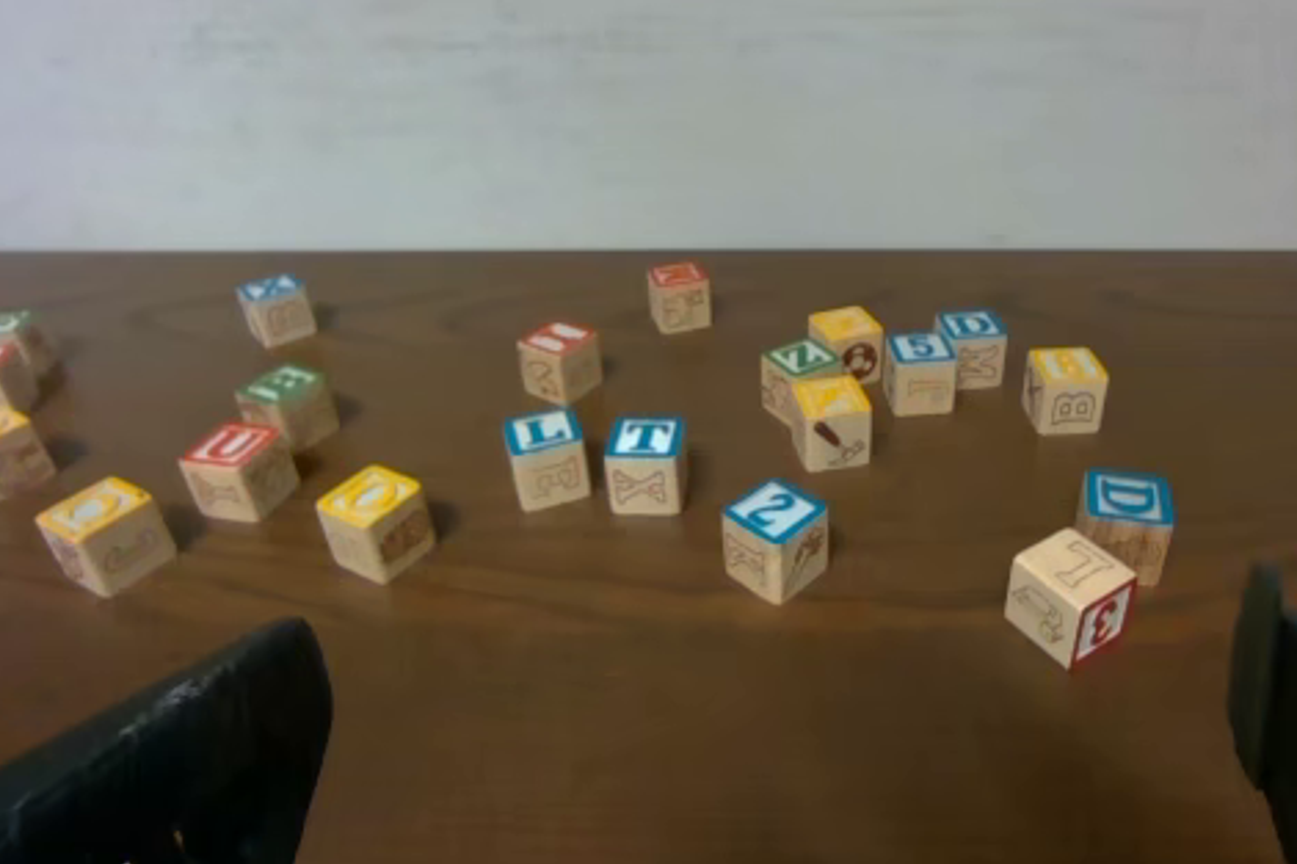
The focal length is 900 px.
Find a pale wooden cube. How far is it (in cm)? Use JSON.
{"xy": [103, 528], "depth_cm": 33.9}
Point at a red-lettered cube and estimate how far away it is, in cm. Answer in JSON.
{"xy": [238, 470], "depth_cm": 37.0}
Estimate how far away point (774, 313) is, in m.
0.54
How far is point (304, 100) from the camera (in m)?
0.58
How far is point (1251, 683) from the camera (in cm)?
9.4
